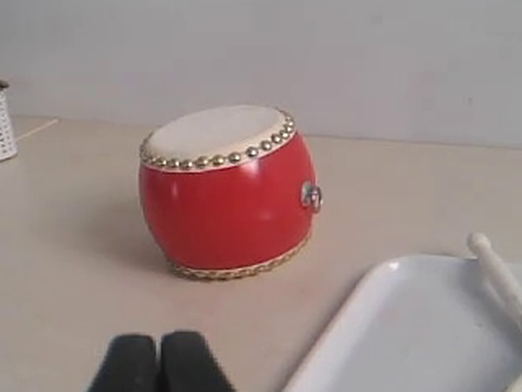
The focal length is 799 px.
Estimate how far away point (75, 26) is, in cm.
104.8
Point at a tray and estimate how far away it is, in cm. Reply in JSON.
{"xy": [394, 365], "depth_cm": 47.5}
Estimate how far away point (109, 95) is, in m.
1.065
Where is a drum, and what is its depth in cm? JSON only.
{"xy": [227, 194], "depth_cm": 57.6}
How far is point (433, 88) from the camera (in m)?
0.743
